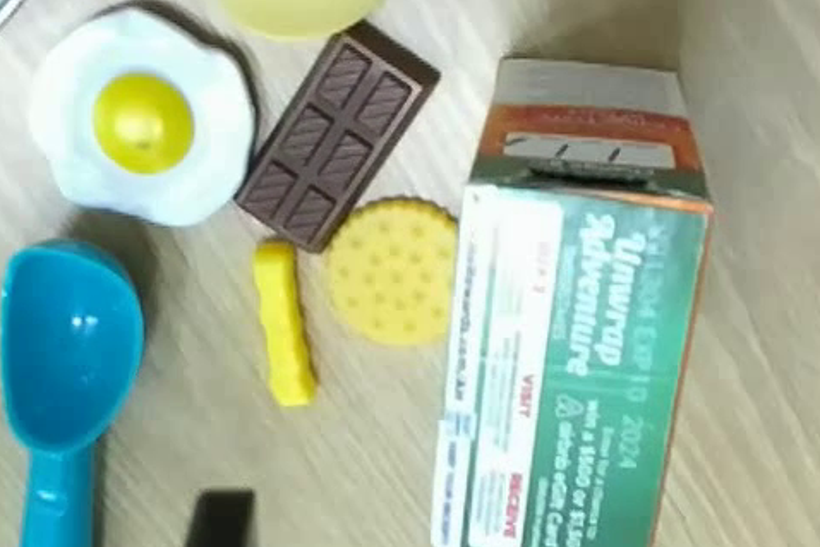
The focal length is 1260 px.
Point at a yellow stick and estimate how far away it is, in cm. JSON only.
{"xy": [283, 326], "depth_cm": 39.6}
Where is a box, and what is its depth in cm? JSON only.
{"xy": [570, 376], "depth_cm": 26.9}
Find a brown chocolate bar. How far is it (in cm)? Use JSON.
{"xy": [342, 138], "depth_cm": 36.8}
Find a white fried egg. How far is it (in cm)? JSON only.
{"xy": [146, 119], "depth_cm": 37.1}
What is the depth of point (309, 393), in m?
0.407
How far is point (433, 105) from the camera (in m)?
0.371
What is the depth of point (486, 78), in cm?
36.5
